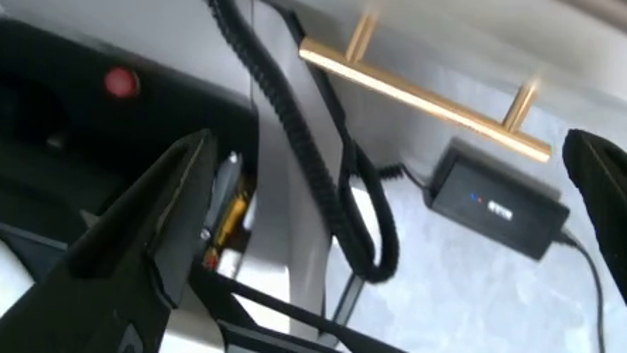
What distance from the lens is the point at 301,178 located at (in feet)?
1.574

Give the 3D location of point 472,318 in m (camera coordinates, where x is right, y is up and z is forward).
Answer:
(0.294, -0.262, 0.836)

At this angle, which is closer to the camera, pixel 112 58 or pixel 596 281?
pixel 112 58

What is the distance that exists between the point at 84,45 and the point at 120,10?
0.174 ft

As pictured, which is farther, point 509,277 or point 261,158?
point 509,277

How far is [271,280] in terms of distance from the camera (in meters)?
0.512

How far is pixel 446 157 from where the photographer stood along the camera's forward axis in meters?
0.723

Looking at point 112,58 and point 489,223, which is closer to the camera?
point 112,58

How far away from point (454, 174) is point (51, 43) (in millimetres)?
555

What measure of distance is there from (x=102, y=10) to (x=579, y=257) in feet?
2.623

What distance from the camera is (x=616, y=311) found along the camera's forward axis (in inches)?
31.77

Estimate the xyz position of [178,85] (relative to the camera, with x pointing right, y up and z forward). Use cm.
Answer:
(-13.5, 9.3, 47.6)

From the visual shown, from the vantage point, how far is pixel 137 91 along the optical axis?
48.3cm

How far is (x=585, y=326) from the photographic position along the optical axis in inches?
32.29

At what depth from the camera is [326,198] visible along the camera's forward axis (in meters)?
0.481

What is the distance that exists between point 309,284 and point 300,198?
10.3cm

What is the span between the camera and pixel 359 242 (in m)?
0.509

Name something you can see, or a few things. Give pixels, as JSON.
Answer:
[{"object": "handle", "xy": [425, 105]}]
